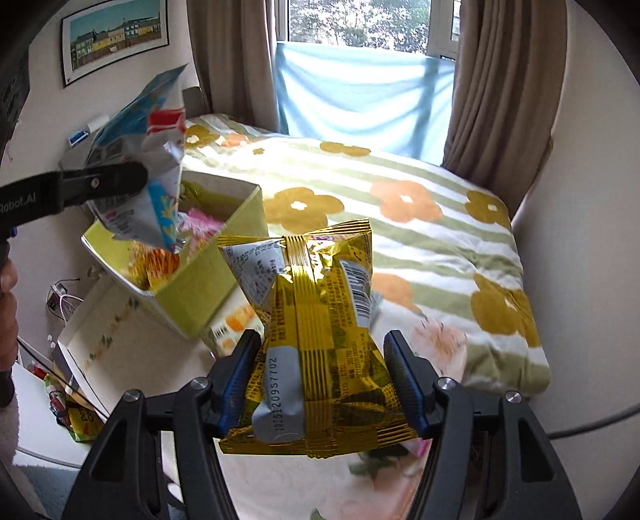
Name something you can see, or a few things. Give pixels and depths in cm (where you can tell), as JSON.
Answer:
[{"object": "gold bag", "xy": [316, 332], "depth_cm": 9.4}, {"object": "white table", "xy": [87, 332]}]

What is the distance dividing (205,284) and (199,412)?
28.3 centimetres

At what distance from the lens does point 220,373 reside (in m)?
0.079

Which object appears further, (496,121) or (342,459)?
(496,121)

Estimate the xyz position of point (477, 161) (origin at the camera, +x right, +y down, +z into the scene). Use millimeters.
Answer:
(831, -582, 1008)

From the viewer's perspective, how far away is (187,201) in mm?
487

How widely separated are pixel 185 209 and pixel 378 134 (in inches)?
48.66

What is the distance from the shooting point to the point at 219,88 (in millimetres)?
1185

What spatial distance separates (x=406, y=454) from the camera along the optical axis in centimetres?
23.3

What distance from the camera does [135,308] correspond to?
0.362 m

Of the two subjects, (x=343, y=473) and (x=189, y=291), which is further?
(x=189, y=291)

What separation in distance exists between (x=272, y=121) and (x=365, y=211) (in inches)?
42.93

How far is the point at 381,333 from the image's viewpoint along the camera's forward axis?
347 mm

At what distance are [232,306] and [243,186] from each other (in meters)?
0.206

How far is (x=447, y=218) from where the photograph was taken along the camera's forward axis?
2.654 feet

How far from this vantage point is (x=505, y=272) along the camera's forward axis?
2.080ft

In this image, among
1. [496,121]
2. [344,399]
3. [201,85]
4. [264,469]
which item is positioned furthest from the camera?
[201,85]

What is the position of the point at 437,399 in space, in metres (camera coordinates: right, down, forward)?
(0.039, 0.042, 0.066)
